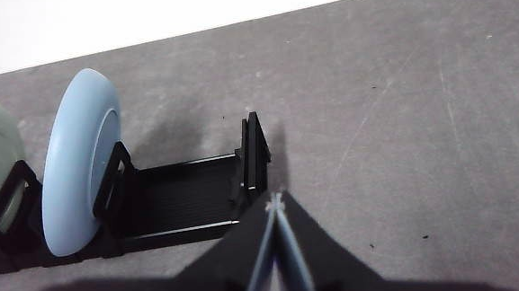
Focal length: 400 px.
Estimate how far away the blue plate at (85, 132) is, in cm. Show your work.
Real size ≈ 18.3 cm
Edges: (57, 255), (100, 73)
Size in the image = √((100 − 57)² + (255 − 73)²) = 187 px
Distance from the camera = focal length × real size ÷ size in the image = 400 × 18.3 ÷ 187 = 39.1 cm
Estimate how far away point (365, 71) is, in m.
0.620
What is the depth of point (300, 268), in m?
0.085
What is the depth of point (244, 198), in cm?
41.3
